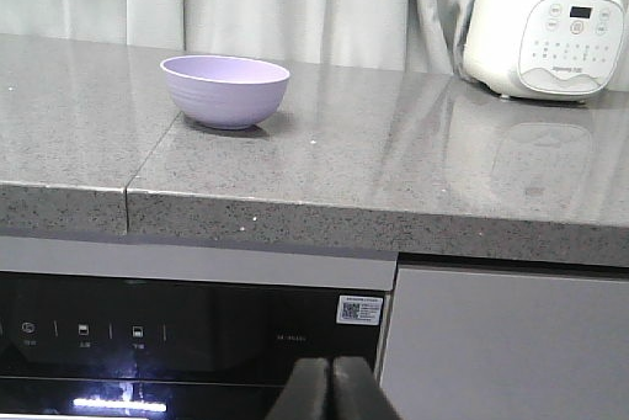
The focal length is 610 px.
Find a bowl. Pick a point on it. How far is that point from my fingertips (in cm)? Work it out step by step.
Where the fingertips would meet: pixel (334, 404), depth: about 12.0 cm
Bowl: pixel (225, 91), depth: about 59.9 cm
Ahead = object depth - fingertip depth = 59.9 - 12.0 = 47.9 cm
Right of the fingertips: about -10.5 cm
Down from the fingertips: about -18.5 cm
Distance = sqrt(ahead^2 + right^2 + down^2) = sqrt(47.9^2 + (-10.5)^2 + (-18.5)^2) = 52.4 cm
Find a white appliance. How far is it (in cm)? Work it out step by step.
Location: (545, 32)
Opposite edges: (467, 37), (623, 37)
Span in pixels = 623 - 467 = 156 px
Actual span: about 22.9 cm
Depth = focal length * actual span / span in pixels = 610 * 22.9 / 156 = 89.5 cm
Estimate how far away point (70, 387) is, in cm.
58.6
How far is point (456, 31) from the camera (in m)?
1.08
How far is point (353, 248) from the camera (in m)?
0.52
